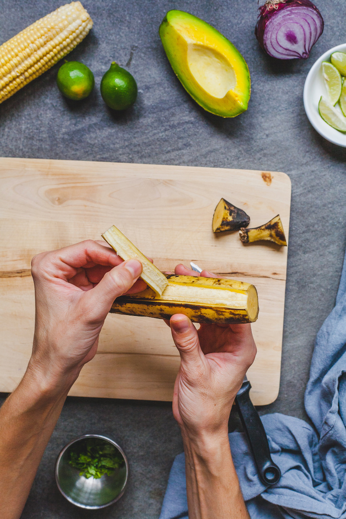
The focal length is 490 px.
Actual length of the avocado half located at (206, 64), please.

6.0 inches

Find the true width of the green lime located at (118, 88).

1.8 inches

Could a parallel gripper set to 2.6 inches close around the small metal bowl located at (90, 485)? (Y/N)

N

